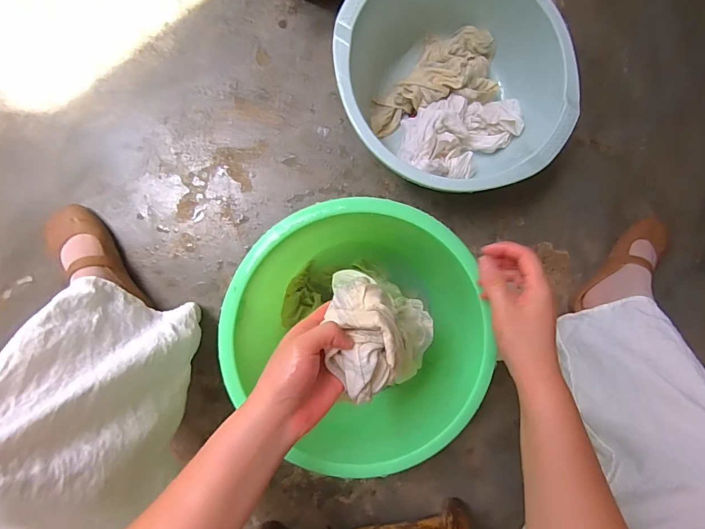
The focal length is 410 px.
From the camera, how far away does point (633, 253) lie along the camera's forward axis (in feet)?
2.239

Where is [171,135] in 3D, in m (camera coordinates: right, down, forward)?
(-0.308, -0.224, 0.743)

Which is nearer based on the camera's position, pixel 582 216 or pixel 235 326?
pixel 235 326

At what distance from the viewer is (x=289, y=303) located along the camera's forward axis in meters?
0.662

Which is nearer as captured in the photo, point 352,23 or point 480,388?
point 480,388

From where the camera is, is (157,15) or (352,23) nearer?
(352,23)

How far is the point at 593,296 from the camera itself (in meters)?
0.683

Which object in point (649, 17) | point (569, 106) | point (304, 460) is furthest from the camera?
point (649, 17)

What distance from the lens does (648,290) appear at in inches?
24.89

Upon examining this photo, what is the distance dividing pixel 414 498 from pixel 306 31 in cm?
87.1

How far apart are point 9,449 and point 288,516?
505 millimetres

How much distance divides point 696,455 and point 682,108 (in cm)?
65.4

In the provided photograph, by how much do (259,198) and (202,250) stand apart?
0.442 feet

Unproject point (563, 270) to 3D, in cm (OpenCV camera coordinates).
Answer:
(39.7, 1.1, 73.1)

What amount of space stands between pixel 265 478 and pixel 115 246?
1.769 ft

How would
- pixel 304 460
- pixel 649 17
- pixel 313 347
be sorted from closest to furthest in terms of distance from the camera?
1. pixel 313 347
2. pixel 304 460
3. pixel 649 17

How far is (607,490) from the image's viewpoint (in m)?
0.311

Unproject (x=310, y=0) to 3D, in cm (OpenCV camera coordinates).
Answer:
(-7.0, -47.3, 74.1)

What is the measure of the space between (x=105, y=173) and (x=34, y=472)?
1.734 feet

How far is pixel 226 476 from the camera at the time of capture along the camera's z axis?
321 mm

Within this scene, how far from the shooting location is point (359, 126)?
598 mm

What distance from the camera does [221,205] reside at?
0.748 meters

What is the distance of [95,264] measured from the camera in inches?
26.66
